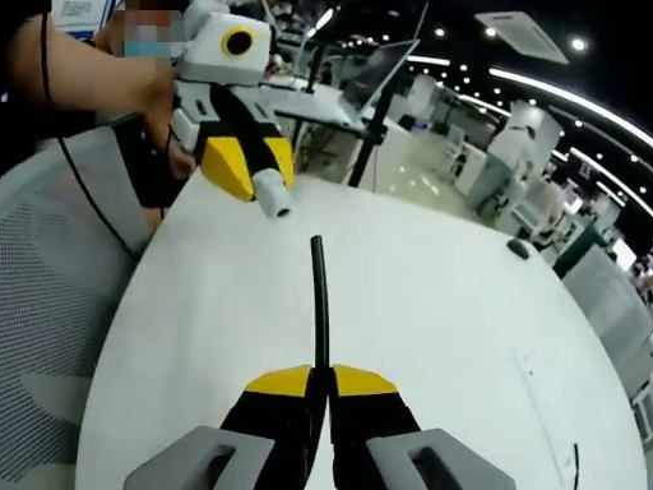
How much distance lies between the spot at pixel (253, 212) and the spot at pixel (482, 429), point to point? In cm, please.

about 48.1 cm

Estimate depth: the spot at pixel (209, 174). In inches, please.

about 6.4 in

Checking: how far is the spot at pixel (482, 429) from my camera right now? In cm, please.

about 24.0 cm

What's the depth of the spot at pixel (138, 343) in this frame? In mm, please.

about 206 mm

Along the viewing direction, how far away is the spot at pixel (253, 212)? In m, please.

about 0.443 m

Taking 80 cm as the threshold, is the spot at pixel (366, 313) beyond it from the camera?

no

